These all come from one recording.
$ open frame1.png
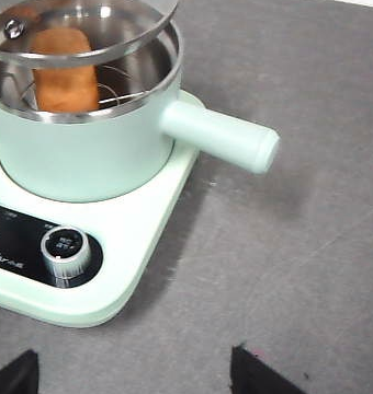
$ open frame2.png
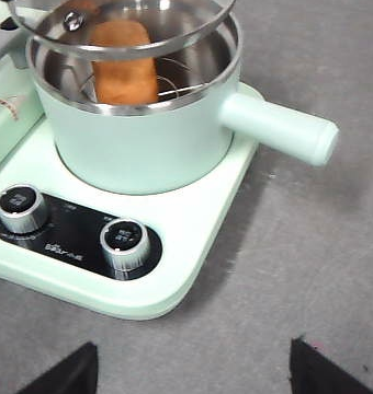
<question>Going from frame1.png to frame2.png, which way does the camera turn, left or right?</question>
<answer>Left.</answer>
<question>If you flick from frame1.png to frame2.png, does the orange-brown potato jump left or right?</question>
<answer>Right.</answer>
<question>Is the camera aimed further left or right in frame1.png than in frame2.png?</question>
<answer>Right.</answer>
